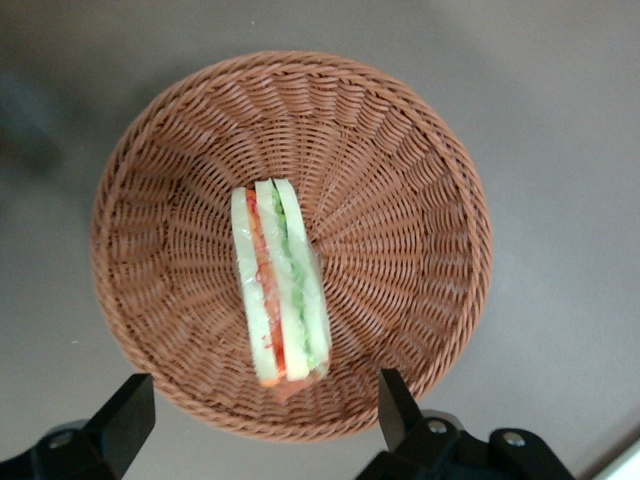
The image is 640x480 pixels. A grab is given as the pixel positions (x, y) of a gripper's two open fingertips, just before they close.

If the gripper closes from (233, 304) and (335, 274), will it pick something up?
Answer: Yes

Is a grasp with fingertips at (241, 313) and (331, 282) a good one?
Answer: Yes

